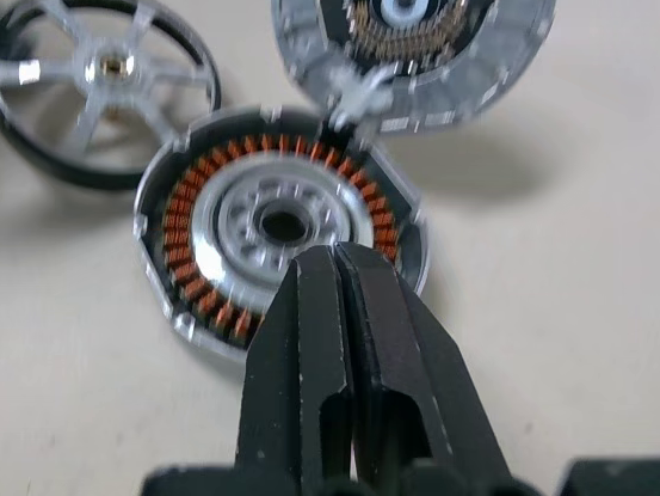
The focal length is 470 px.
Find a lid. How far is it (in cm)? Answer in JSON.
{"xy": [415, 7], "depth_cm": 16.2}
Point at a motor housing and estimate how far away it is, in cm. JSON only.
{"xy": [284, 221], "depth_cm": 15.8}
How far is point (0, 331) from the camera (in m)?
0.147
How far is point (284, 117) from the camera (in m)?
0.176
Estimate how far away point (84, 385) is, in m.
0.141
